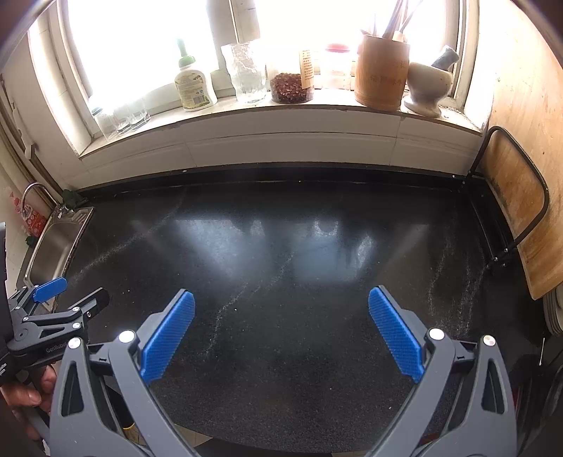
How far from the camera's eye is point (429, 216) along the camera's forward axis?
37.9cm

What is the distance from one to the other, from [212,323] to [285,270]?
0.15 meters

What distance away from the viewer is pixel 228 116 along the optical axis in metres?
0.36

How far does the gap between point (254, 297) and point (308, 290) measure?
0.08 metres

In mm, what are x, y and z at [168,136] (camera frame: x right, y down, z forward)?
(-253, -208, 398)

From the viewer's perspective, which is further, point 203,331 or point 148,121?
point 148,121

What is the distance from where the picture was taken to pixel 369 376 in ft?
0.78

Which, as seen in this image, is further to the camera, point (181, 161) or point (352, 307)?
point (181, 161)

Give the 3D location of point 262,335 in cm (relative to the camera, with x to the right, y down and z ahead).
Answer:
(-3.0, 15.5, 29.1)

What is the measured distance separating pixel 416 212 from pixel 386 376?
31.8 centimetres

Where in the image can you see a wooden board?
(521, 211)

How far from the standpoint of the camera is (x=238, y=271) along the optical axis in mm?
356

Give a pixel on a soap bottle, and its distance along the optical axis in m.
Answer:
(194, 84), 0.327 m

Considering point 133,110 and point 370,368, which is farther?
point 133,110

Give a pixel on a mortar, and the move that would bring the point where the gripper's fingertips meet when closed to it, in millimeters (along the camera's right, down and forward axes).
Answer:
(428, 88), offset (255, -288, 125)

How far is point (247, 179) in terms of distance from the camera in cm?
47.6

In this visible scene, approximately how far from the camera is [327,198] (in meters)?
0.43

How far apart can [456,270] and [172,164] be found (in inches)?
26.08

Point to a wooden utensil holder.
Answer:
[382, 70]

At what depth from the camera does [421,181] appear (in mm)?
413

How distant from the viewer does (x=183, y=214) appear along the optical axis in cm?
44.4
